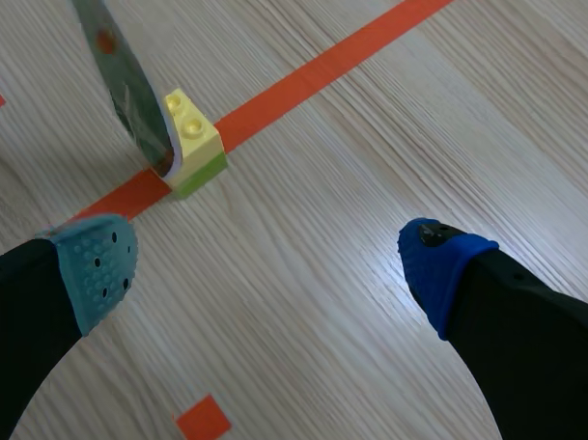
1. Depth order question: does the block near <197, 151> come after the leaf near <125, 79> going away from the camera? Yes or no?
Yes.
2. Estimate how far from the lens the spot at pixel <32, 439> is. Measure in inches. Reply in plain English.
The spot at pixel <32, 439> sits 7.1 inches from the camera.
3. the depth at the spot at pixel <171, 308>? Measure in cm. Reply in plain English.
Seen from the camera, the spot at pixel <171, 308> lies at a depth of 20.2 centimetres.
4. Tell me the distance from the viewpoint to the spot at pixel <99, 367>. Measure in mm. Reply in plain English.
From the viewpoint of this photo, the spot at pixel <99, 367> is 192 millimetres away.
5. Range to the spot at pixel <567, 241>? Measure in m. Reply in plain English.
The estimated depth of the spot at pixel <567, 241> from the camera is 0.227 metres.
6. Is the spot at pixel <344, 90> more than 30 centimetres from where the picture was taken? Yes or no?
No.
